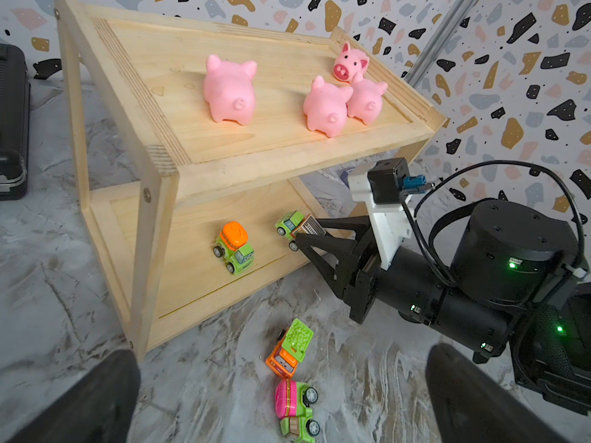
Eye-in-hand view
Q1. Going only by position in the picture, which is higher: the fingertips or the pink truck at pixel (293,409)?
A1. the fingertips

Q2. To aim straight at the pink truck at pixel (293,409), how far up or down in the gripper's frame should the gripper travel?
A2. 0.203 metres down

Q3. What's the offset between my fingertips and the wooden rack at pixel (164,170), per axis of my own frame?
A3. 0.049 metres to the left, 0.038 metres up and 0.054 metres forward

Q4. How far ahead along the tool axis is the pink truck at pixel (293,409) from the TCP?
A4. 0.099 metres

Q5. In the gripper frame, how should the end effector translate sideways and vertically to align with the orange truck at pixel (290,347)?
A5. 0.009 metres to the right and 0.182 metres down

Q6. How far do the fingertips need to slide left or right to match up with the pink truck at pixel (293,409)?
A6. 0.011 metres to the right

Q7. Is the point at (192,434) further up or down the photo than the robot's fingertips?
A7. down

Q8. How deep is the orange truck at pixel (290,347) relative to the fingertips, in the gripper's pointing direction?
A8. 0.143 metres

